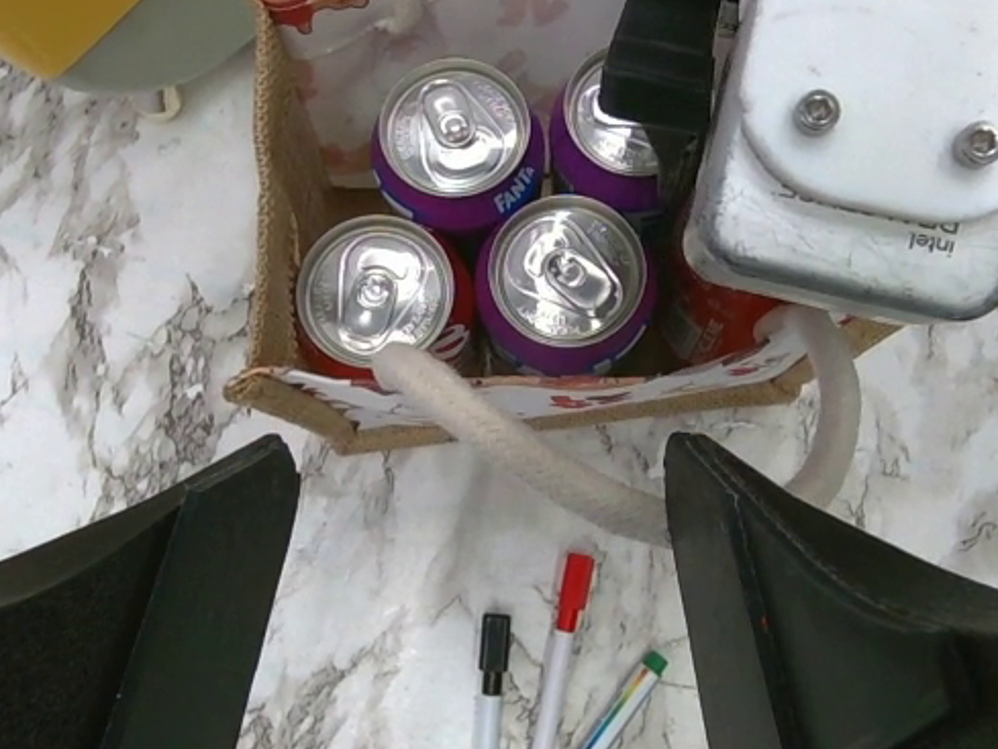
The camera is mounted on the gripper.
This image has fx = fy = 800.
- how far is the purple beverage can at (x=562, y=282) in front of gripper along the direction its pointing
- around 11.2 centimeters
- how far is the red can at (x=711, y=321) in front of gripper along the direction its pointing
- around 10.4 centimeters
- On which side, left or right, of the fingers is the red can at (x=711, y=321)?
- right
- Lateral shift needed to align the end effector with the purple beverage can at (x=562, y=282)?
- 2.3 centimeters right
